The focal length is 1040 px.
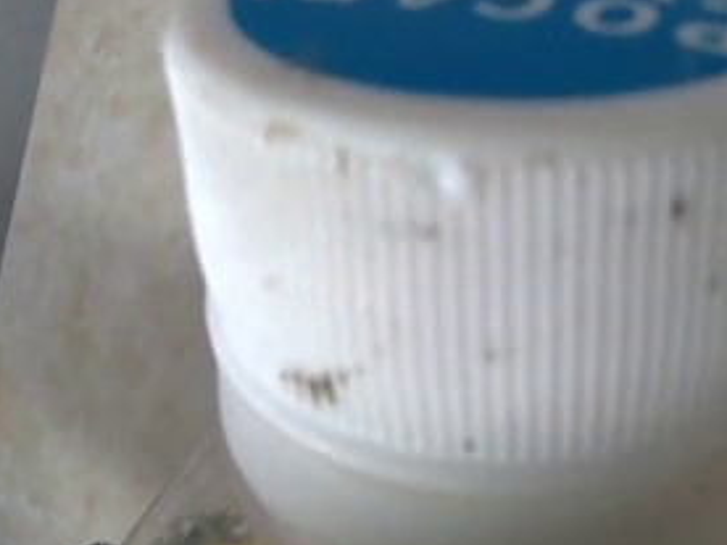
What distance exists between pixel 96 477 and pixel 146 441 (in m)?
0.053

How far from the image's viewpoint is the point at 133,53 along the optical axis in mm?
588

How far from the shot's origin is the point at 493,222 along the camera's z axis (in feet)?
0.203

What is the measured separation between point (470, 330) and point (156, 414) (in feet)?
1.538

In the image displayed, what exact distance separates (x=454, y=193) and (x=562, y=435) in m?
0.017

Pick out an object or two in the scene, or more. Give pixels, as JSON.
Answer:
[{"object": "clear Pocari Sweat bottle", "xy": [538, 390]}]

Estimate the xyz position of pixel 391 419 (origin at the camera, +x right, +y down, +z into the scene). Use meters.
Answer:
(0.002, 0.010, 0.068)

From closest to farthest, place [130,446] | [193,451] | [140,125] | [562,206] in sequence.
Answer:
[562,206], [193,451], [130,446], [140,125]

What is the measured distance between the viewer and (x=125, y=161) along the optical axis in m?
0.577

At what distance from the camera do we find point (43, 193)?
655mm

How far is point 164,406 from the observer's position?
0.511m

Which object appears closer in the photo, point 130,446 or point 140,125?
point 130,446

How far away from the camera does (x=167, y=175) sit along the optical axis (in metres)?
0.539

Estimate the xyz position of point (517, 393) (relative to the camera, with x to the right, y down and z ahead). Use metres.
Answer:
(0.010, 0.008, 0.065)

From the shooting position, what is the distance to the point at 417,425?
0.221ft

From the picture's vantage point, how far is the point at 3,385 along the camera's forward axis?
662mm
